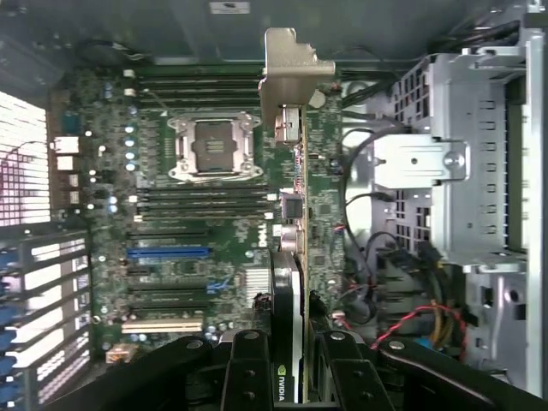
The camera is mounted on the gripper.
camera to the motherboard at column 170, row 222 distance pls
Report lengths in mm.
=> 374 mm
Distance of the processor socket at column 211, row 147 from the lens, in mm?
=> 372 mm
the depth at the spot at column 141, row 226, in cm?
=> 37.3 cm
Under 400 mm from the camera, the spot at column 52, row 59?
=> yes
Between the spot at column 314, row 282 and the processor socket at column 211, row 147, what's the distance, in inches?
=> 7.5 in
